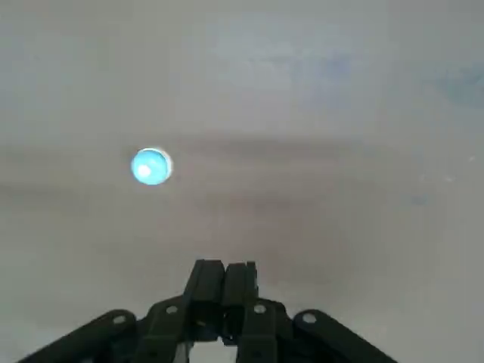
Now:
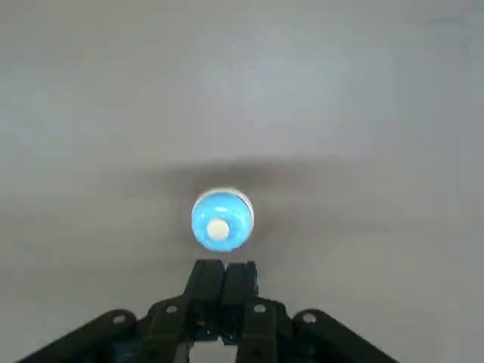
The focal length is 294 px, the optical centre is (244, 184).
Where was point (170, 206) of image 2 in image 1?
[122, 155]
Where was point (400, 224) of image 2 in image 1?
[258, 180]
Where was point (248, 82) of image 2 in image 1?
[169, 85]
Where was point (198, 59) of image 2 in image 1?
[140, 68]
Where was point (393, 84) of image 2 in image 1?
[254, 94]
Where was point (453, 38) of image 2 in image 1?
[289, 70]
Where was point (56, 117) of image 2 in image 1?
[55, 95]
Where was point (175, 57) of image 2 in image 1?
[127, 65]
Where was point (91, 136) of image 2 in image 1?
[76, 108]
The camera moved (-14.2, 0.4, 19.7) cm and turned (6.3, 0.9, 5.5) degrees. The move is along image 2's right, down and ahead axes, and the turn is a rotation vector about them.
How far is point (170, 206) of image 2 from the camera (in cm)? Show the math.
Same point in image 1: (122, 155)
Lens distortion: small
Corrected for the turn = (122, 155) rotated by (-6.3, -0.9, -5.5) degrees = (116, 199)
Parallax in x = 116 - 170 = -54 px
Pixels from centre = 116 - 244 = -128 px
Depth = (focal length × move right - pixels from centre × move ahead) / parallax = (294 × (-14.2) - (-128) × 19.7) / (-54) = (-4174.8 - (-2521.6)) / (-54) = -1653.2 / (-54) = 30.6 cm
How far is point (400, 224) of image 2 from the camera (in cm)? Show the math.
Same point in image 1: (258, 180)
Lens distortion: small
Corrected for the turn = (258, 180) rotated by (-6.3, -0.9, -5.5) degrees = (255, 211)
Parallax in x = 255 - 400 = -145 px
Pixels from centre = 255 - 244 = 11 px
Depth = (focal length × move right - pixels from centre × move ahead) / parallax = (294 × (-14.2) - 11 × 19.7) / (-145) = (-4174.8 - 216.7) / (-145) = -4391.5 / (-145) = 30.3 cm
